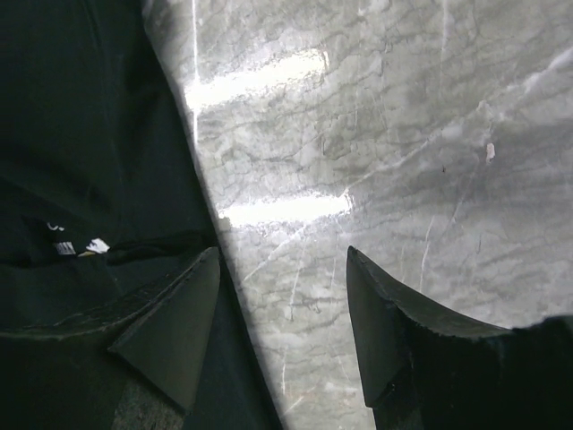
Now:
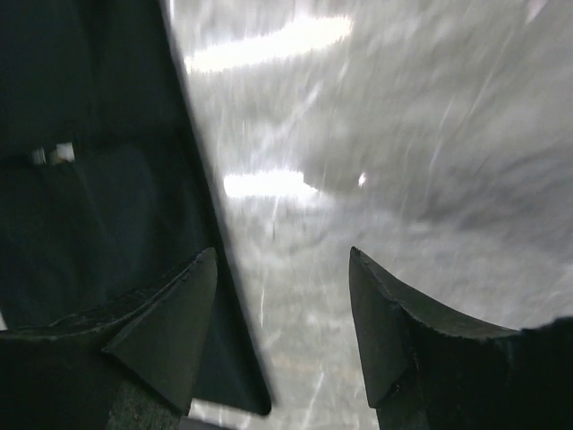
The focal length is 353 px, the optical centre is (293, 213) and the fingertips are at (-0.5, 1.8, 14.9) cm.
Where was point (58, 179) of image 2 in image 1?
[92, 275]
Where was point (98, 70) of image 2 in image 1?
[131, 186]
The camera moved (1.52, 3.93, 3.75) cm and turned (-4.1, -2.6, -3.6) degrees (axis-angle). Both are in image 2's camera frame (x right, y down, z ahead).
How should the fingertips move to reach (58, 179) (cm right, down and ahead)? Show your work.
Same point in image 1: (92, 275)
Lens distortion: small
Without the rotation = (92, 275) rotated by (4.1, 2.6, 3.6) degrees = (112, 236)
Parallax in y = 236 − 179 = 57 px
Pixels from centre = 236 − 213 = 23 px
Depth = (focal length × move down − pixels from centre × move ahead) ÷ parallax = (353 × 3.93 − 23 × 3.75) ÷ 57 = (1387.29 − 86.25) ÷ 57 = 1301.04 ÷ 57 = 22.8 cm
Right of the camera ≈ -15.4 cm
Down from the camera ≈ -2.2 cm
Offset = (right, down, depth) − fingertips = (-15.4, -2.2, 22.8) − (-0.5, 1.8, 14.9) = (-14.9, -4.0, 7.9) cm
Would the fingertips close on that exact spot? no
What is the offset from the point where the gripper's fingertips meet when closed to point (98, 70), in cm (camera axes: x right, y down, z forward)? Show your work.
Same point in image 1: (131, 186)
Lens distortion: small
Without the rotation = (131, 186) rotated by (4.1, 2.6, 3.6) degrees = (151, 152)
Parallax in y = 152 − 70 = 82 px
Pixels from centre = 152 − 213 = -61 px
Depth = (focal length × move down − pixels from centre × move ahead) ÷ parallax = (353 × 3.93 − (-61) × 3.75) ÷ 82 = (1387.29 − (-228.75)) ÷ 82 = 1616.04 ÷ 82 = 19.7 cm
Right of the camera ≈ -11.0 cm
Down from the camera ≈ -8.1 cm
Offset = (right, down, depth) − fingertips = (-11.0, -8.1, 19.7) − (-0.5, 1.8, 14.9) = (-10.5, -9.9, 4.8) cm
Would the fingertips close on that exact spot? no
